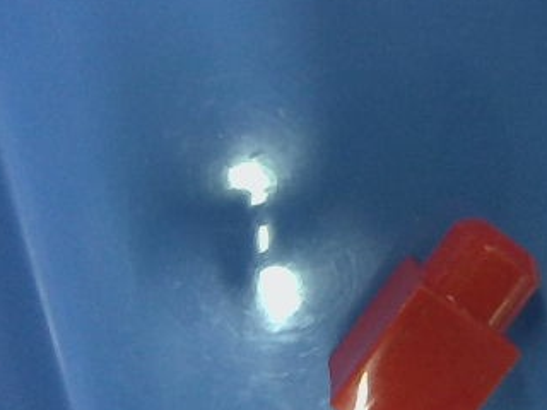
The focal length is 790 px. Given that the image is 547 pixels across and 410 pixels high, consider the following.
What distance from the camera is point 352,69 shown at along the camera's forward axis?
0.675ft

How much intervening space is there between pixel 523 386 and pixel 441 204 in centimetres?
5.8

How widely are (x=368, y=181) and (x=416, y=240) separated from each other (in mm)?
21

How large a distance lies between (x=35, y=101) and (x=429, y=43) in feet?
0.340

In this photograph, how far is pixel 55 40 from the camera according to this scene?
0.684 ft

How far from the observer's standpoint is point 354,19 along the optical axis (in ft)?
0.667

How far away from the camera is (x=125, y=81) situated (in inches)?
8.25

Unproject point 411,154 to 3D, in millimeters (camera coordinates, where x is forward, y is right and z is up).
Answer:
(209, 37, 13)

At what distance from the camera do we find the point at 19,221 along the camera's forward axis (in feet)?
0.714

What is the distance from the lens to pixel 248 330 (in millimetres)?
221

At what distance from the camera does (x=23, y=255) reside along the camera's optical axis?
21.8 centimetres

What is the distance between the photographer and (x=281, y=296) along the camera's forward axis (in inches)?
8.61

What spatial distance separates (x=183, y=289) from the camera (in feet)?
0.720

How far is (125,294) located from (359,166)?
7.2cm

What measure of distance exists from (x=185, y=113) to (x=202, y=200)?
0.077 ft

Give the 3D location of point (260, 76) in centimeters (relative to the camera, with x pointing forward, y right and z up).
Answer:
(20.7, -0.3, 3.4)

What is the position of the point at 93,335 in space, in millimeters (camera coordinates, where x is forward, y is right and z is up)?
(223, -49, -35)

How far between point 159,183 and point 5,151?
4.0 cm
